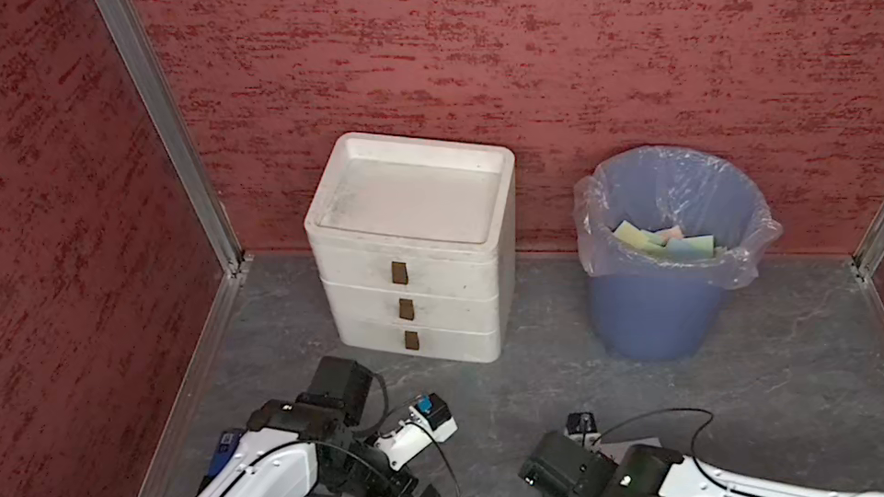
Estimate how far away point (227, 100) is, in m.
1.021
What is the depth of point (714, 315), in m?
1.043
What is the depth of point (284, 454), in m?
0.568
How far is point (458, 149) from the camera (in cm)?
100.1
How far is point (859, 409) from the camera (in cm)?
103.1
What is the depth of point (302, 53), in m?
0.960
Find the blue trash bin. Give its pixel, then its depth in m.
(655, 309), 0.983 m
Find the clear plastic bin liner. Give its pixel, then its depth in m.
(654, 211), 1.063 m
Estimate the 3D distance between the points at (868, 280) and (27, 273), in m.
1.333
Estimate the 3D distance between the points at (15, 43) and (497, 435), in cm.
75.4
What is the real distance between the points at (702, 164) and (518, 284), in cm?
38.1
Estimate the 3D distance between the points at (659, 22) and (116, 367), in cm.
89.1
